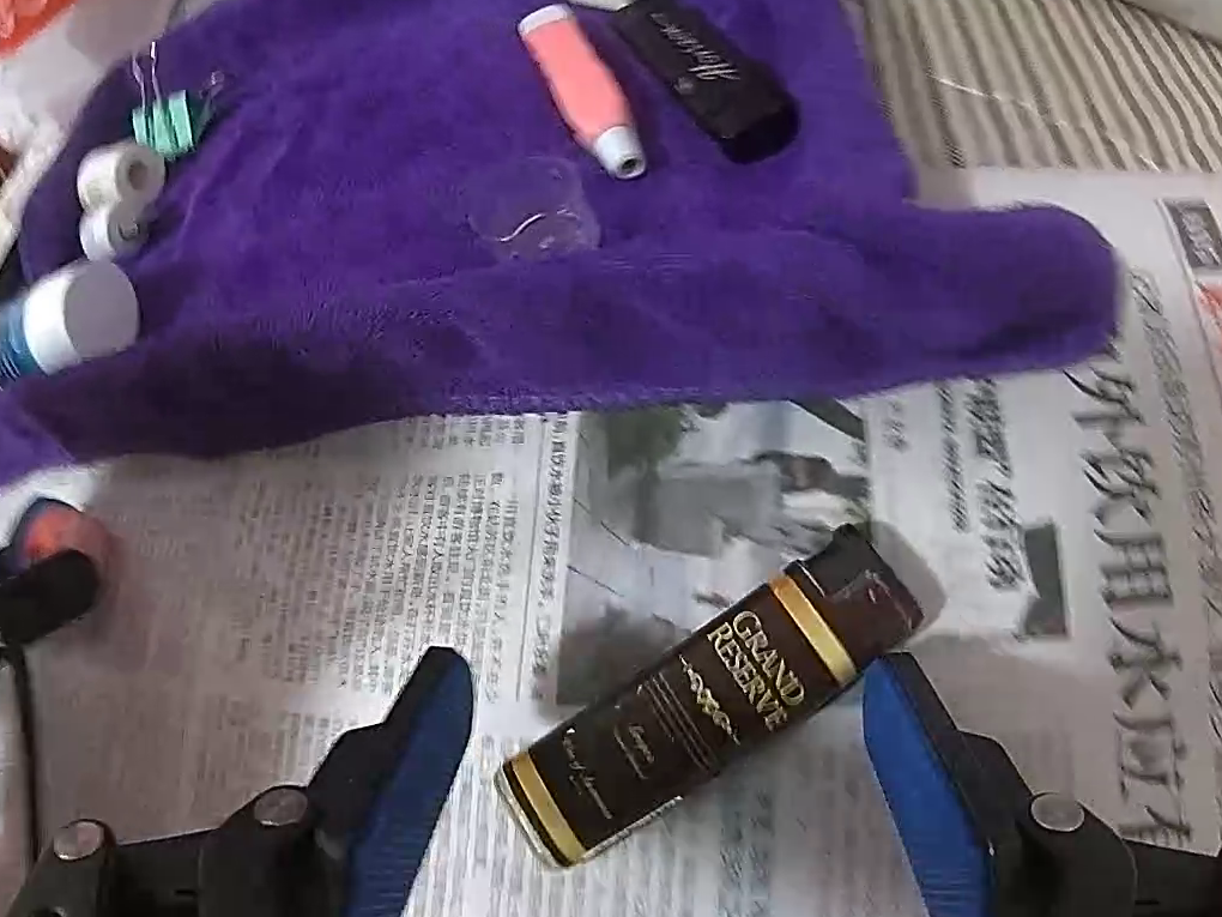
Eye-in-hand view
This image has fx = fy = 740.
the brown Grand Reserve lighter, width
Answer in a sentence. Measured across, the brown Grand Reserve lighter comes to 21 mm.
Which of the brown Grand Reserve lighter and the purple towel near (256, 359) is at the front, depth-wise? Answer in a sentence. Of the brown Grand Reserve lighter and the purple towel near (256, 359), the camera is closer to the brown Grand Reserve lighter.
